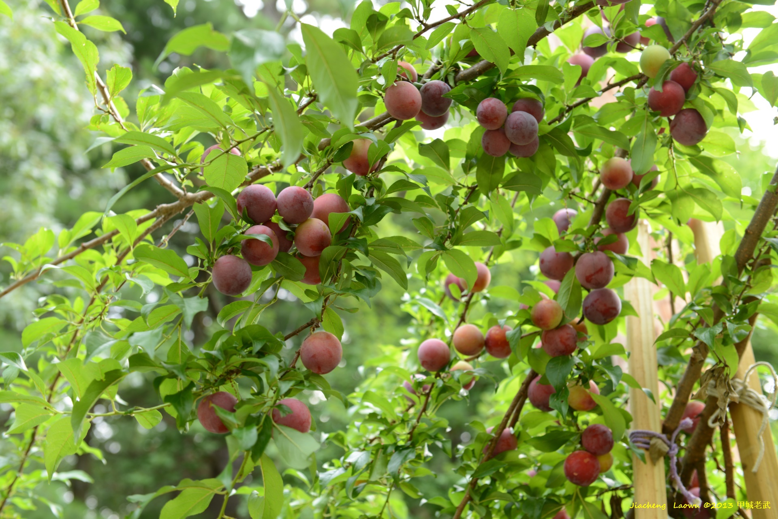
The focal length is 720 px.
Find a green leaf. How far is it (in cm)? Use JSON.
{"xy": [331, 74], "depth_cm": 56.2}
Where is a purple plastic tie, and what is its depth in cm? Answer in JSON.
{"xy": [672, 452], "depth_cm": 98.3}
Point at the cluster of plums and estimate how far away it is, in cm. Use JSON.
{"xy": [278, 238], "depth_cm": 73.5}
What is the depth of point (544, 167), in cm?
88.5
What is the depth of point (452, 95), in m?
0.808
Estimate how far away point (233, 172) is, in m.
0.782
